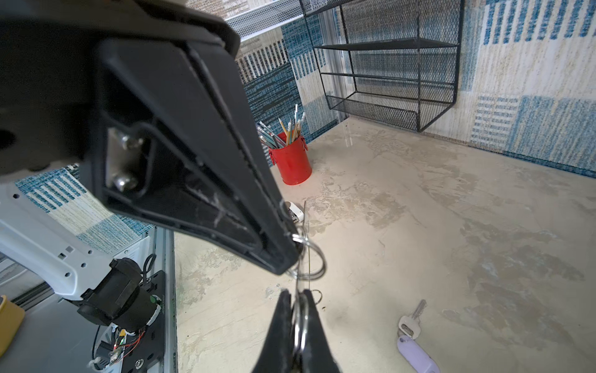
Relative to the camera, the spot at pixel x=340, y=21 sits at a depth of 62.5 centimeters.
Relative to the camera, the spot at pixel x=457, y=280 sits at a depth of 30.0 centimeters.
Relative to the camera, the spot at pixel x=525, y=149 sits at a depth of 42.0 centimeters.
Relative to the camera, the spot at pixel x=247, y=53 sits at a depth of 61.5 centimeters.
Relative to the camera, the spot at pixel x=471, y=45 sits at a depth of 41.7 centimeters.
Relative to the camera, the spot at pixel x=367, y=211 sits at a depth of 44.1 centimeters.
